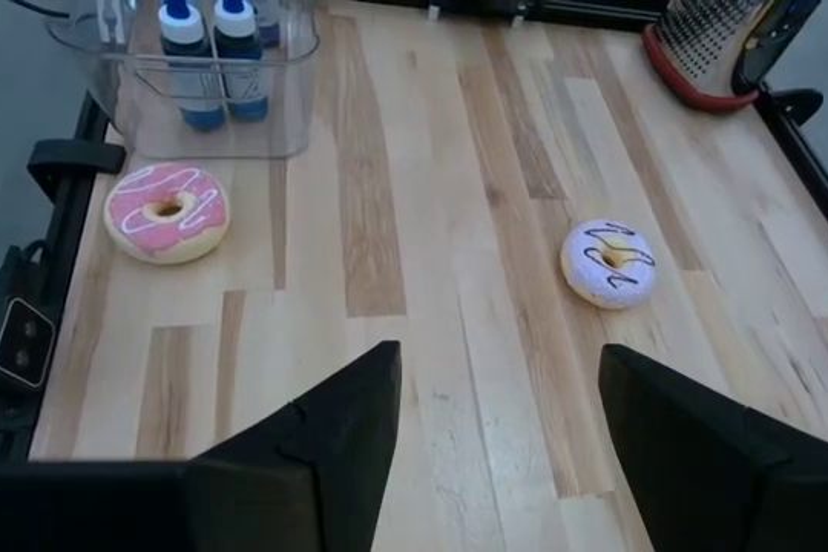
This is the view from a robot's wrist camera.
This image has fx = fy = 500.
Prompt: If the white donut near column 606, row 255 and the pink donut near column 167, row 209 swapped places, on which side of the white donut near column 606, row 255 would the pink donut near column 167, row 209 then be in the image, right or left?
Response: right

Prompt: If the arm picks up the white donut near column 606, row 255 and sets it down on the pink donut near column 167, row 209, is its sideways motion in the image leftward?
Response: yes

